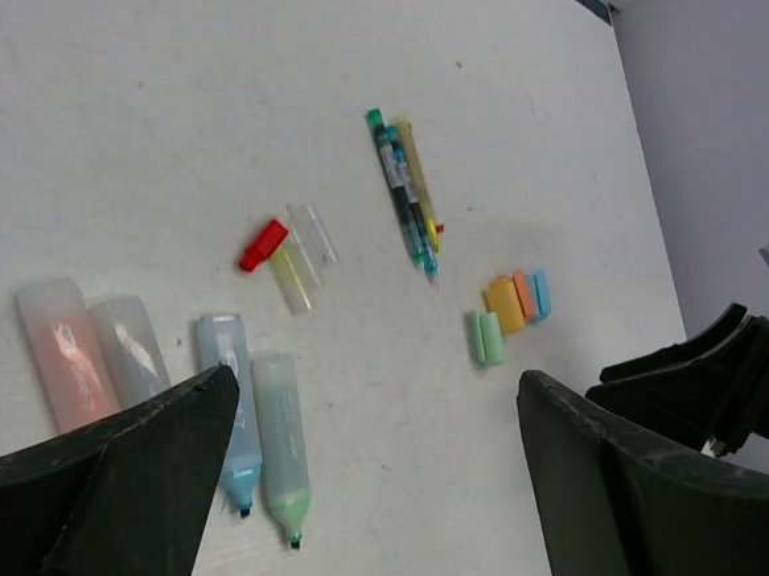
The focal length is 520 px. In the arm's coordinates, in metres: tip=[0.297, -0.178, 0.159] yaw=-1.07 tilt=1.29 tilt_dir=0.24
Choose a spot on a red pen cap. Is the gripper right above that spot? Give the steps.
Red pen cap: at (275, 231)
Where the gripper would land: (183, 422)
Gap right in the picture ≈ 0.031 m
Gap up in the picture ≈ 0.107 m
Picture right, in the arm's axes = (cos(yaw), sin(yaw)) = (cos(-1.07), sin(-1.07)) = (0.480, -0.877)
Picture up, in the arm's axes = (-sin(yaw), cos(yaw)) = (0.877, 0.480)
Move = gap right × picture right + gap up × picture up = 0.031 × (0.480, -0.877) + 0.107 × (0.877, 0.480) = (0.109, 0.024) m
Goal = tip + move = (0.297, -0.178) + (0.109, 0.024) = (0.406, -0.154) m
Length of the move = √(0.109² + 0.024²) = 0.112 m
Lined up (within 0.02 m)? 0.112 ≥ 0.02, so no
